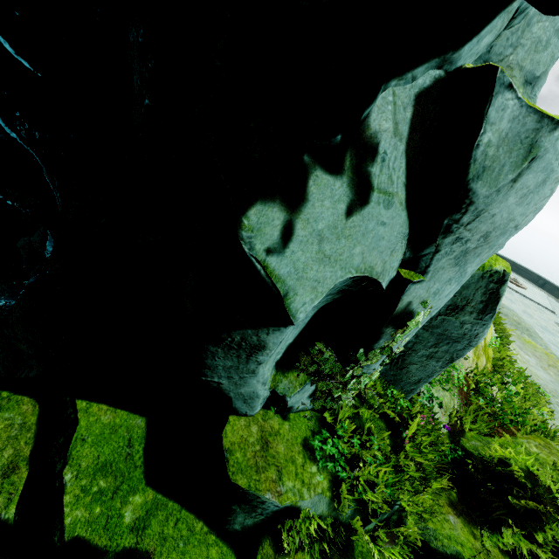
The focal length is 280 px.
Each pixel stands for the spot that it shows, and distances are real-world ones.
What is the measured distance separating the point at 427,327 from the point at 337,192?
3.26 meters

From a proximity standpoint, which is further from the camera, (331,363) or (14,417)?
(14,417)

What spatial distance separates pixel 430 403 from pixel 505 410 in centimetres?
274

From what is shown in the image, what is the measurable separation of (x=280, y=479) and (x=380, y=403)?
2.27m

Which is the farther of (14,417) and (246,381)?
(14,417)

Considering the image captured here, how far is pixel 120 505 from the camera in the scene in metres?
3.22

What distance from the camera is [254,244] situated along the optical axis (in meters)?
2.05

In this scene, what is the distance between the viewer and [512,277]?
23.9 m

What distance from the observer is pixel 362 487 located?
353cm

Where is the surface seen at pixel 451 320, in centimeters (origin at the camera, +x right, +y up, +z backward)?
(272, -66, -444)

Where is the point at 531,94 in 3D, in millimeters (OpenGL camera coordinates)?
(2854, 2093, -3166)

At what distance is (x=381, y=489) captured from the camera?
3533mm

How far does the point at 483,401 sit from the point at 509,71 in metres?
6.21

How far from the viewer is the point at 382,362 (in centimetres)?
380

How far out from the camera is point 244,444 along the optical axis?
3.40m

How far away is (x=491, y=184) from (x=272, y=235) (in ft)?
7.29

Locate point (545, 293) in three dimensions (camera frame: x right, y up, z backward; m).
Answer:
(23.18, -1.26, -24.36)

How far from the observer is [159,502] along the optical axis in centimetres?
333

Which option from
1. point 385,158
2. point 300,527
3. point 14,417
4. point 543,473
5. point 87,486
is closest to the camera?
point 385,158

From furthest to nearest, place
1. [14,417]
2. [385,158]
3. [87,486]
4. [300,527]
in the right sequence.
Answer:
[14,417]
[87,486]
[300,527]
[385,158]

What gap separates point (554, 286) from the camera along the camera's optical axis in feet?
83.4

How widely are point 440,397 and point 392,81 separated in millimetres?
5762
